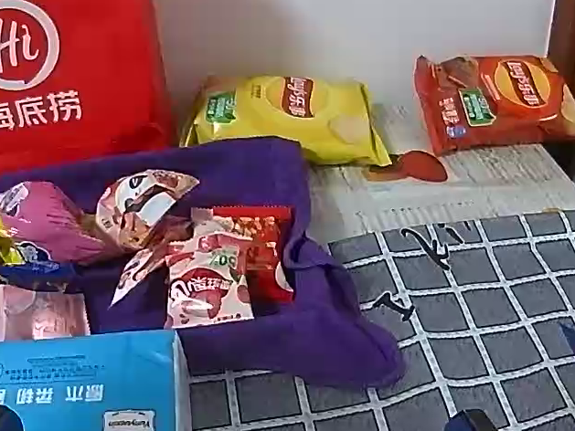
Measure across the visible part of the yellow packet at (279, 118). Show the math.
Actual span ~ 16.6 cm
Opposite edges: (195, 112), (373, 125)
Span in the image = sqrt((373 - 195)**2 + (125 - 112)**2) = 178 px
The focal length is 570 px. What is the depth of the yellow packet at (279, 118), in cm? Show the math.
Depth = focal length * actual span / span in the image = 570 * 16.6 / 178 = 53.2 cm
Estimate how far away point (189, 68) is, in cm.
56.4
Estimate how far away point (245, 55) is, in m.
0.561
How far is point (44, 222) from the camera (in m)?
0.386
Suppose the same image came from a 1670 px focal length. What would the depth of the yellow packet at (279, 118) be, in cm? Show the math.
Depth = focal length * actual span / span in the image = 1670 * 16.6 / 178 = 155.7 cm
